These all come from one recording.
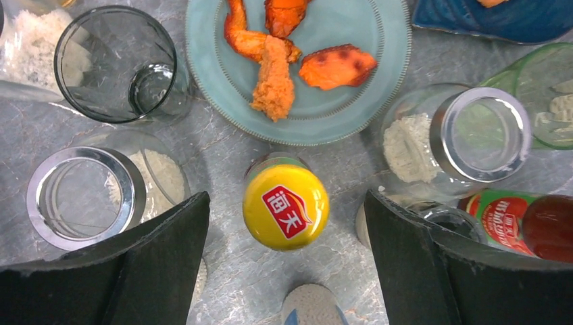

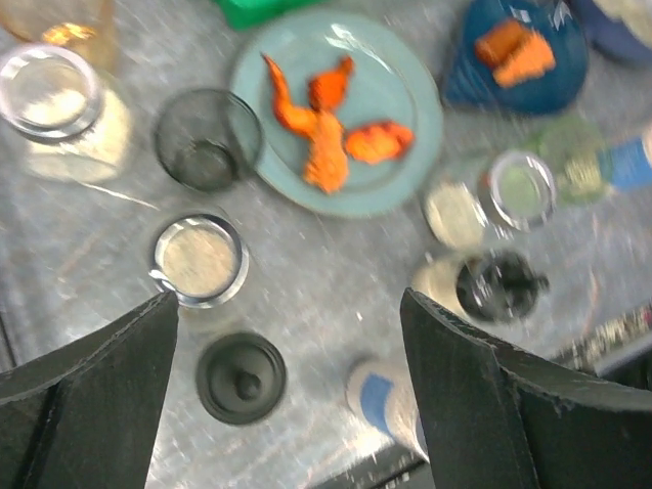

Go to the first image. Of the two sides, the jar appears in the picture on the right.
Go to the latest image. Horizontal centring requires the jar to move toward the right.
